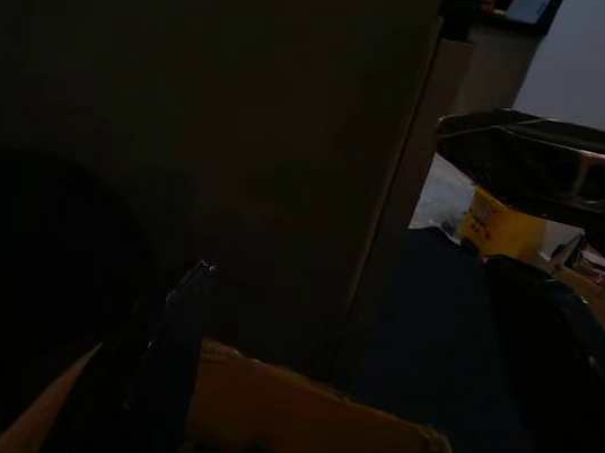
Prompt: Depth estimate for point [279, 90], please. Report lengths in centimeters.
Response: 47.8 cm

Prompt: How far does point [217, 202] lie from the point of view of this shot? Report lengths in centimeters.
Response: 54.1 cm

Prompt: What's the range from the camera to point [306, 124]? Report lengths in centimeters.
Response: 50.7 cm

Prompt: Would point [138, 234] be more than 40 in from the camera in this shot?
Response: no

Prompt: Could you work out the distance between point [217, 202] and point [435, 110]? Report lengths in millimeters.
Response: 277 mm

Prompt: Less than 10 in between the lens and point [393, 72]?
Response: no

